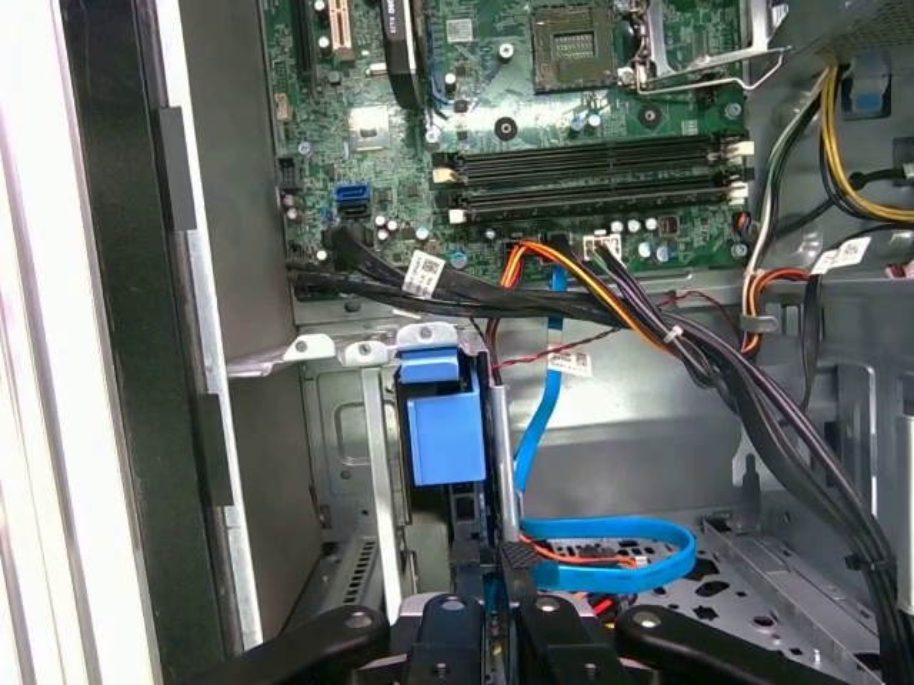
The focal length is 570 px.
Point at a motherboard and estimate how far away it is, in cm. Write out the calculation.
Position in the image: (459, 129)
Edge pixels: (274, 139), (746, 139)
Apparent size = 746 − 274 = 472 px
Real size ≈ 24.0 cm
Depth = focal length × real size ÷ apparent size = 570 × 24.0 ÷ 472 = 29.0 cm
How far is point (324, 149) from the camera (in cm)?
29.6
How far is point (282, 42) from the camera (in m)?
0.291
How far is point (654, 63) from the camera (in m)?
0.288
